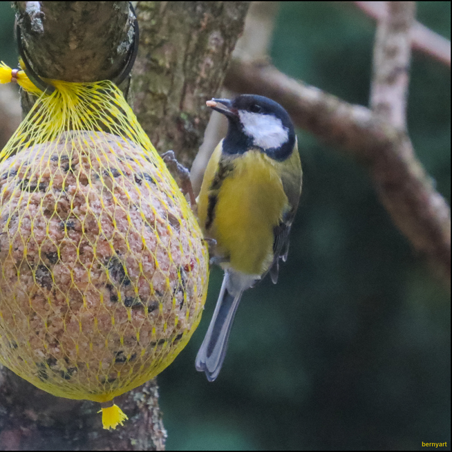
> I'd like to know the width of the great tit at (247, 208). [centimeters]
4.5 cm
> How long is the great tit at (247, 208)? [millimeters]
130 mm
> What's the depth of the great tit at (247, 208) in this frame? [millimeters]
420 mm
